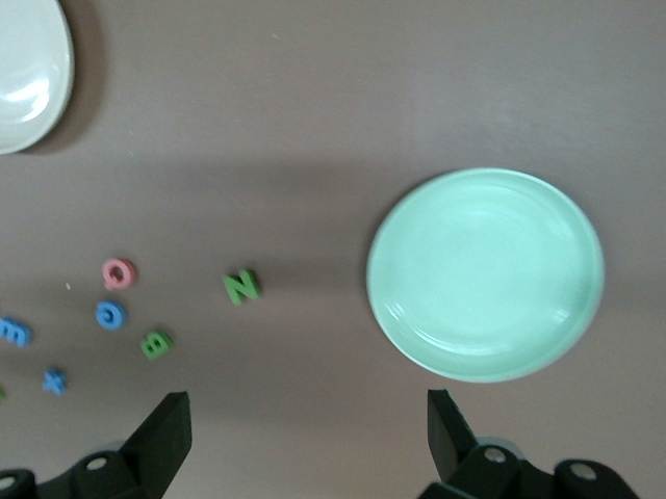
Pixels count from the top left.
Give me the width of the mint green plate at (486,259), please.
A: 0.31 m B: 0.49 m C: 0.20 m D: 0.76 m
C
